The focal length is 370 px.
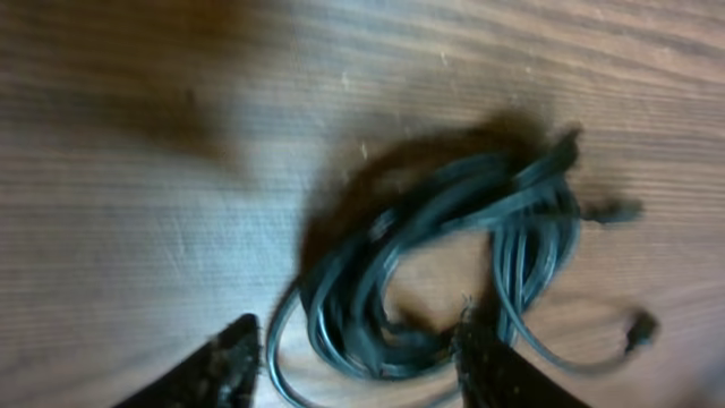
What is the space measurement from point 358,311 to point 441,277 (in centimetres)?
4.2

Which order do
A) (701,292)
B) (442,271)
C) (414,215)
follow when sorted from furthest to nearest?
1. (701,292)
2. (442,271)
3. (414,215)

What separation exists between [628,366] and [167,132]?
31.2 cm

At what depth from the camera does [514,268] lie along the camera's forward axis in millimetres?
154

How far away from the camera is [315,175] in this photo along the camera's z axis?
0.118 m

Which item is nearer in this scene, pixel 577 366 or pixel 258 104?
pixel 258 104

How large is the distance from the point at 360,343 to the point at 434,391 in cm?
8.7

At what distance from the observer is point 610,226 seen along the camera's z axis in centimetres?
16.9

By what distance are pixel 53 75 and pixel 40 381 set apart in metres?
0.114

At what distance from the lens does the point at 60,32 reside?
0.274 feet

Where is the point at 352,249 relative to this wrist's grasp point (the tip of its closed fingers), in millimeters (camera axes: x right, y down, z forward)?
(-3, -18, 33)

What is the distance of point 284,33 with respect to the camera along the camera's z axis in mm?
95

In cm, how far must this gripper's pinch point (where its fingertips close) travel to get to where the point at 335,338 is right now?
5.3

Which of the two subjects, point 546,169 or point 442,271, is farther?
point 442,271

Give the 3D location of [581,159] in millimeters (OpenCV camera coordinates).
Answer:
(85, -18, 143)

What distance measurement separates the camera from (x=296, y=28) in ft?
0.312

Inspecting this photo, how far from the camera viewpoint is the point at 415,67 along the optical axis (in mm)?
108

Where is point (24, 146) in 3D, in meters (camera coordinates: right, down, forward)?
(-0.087, -0.015, 0.093)

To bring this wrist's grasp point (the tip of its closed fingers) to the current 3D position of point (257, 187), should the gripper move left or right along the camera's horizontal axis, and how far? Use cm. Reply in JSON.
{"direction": "left", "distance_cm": 3.2}

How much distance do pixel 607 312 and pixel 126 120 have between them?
246mm

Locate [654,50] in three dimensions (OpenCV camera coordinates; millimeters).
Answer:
(100, -53, 126)

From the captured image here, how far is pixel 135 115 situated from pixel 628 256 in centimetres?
21.9

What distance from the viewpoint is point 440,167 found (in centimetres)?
12.8

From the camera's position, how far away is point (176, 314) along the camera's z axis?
133mm

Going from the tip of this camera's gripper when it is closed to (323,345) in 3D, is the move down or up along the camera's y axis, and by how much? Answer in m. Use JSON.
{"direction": "down", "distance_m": 0.021}

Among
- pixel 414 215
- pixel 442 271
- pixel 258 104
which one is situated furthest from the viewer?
pixel 442 271

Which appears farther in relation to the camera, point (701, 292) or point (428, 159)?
point (701, 292)
